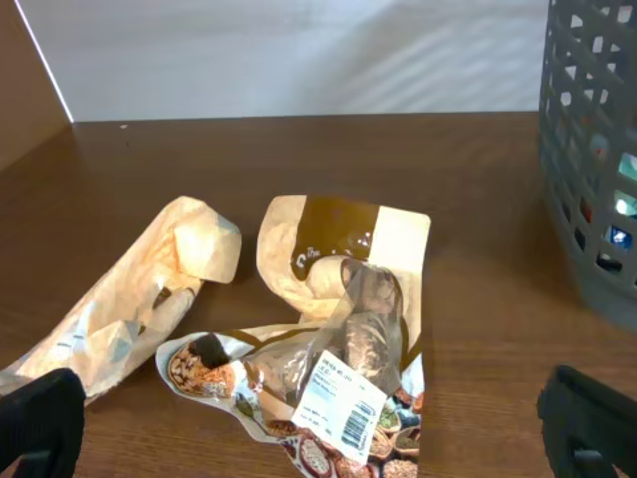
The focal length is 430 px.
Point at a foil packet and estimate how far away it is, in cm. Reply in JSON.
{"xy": [181, 258], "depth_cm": 33.4}
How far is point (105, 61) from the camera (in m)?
0.622
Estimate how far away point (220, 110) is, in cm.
63.9
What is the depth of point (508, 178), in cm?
44.4
